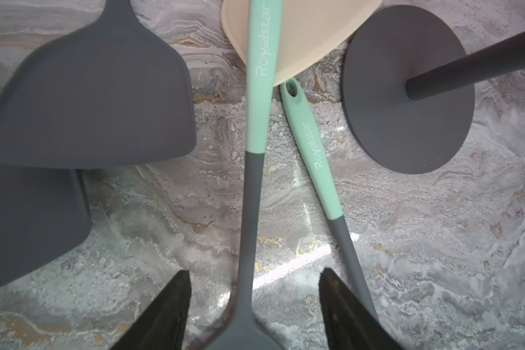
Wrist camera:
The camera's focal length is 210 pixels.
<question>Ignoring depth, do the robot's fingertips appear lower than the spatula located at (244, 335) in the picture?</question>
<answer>no</answer>
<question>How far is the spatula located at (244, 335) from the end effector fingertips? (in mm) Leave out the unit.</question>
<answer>90</answer>
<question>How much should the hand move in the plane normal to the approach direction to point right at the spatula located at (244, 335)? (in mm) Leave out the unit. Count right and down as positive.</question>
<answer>(-8, 88)</answer>
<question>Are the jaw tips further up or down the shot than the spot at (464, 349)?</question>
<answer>up</answer>
